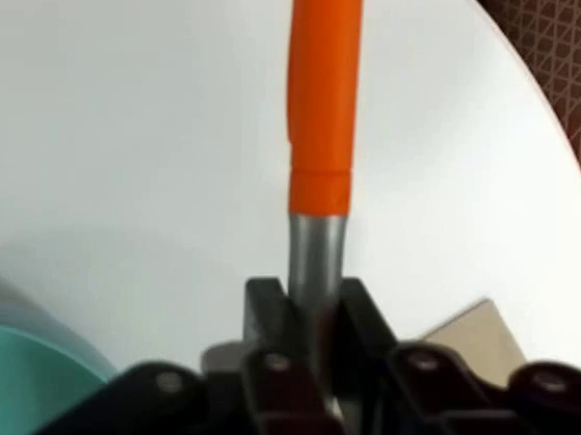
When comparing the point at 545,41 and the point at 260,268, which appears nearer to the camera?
the point at 260,268

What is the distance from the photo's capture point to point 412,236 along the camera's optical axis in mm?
359

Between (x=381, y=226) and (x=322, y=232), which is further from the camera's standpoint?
(x=381, y=226)

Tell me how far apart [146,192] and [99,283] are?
0.153ft

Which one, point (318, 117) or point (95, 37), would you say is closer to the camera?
point (318, 117)

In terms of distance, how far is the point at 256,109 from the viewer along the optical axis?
324 millimetres

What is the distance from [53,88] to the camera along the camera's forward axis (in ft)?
0.984

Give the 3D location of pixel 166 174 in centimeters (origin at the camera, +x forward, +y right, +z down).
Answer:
(32.2, -5.3, -1.8)

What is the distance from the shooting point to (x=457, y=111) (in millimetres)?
348

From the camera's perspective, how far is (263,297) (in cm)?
15.8

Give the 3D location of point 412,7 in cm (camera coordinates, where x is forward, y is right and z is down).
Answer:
(32.8, 4.8, -8.6)

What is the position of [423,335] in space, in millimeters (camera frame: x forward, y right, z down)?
(376, 62, 57)

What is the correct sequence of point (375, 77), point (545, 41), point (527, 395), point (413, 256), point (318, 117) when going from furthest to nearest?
1. point (545, 41)
2. point (413, 256)
3. point (375, 77)
4. point (318, 117)
5. point (527, 395)

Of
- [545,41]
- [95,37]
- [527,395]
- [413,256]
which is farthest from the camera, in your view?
[545,41]

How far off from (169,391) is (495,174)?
272mm

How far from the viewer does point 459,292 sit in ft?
1.225

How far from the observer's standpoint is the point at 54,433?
102 millimetres

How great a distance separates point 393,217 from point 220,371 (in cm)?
22.8

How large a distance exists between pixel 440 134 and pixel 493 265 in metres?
0.069

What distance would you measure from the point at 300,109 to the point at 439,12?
200 millimetres

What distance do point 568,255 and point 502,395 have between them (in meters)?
0.270

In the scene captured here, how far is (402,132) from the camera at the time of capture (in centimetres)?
34.3

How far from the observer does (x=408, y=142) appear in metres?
0.346
